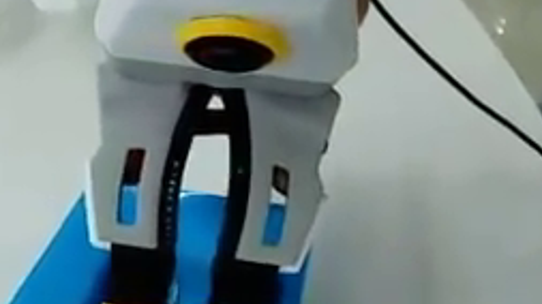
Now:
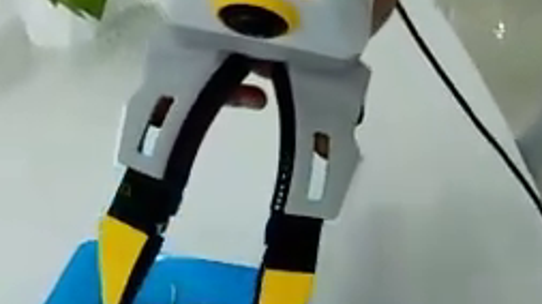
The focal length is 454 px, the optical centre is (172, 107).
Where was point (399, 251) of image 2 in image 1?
[425, 207]
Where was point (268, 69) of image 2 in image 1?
moved
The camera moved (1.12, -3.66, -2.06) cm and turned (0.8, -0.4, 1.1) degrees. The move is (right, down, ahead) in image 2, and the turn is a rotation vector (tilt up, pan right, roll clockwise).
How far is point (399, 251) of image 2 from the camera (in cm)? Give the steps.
Same point in image 1: (425, 207)
Lens distortion: too large to triangulate
Depth by eye ≈ 29.7 cm
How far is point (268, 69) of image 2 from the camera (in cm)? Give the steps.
Same point in image 1: it moved, so can't triangulate
Depth by eye ≈ 18.8 cm
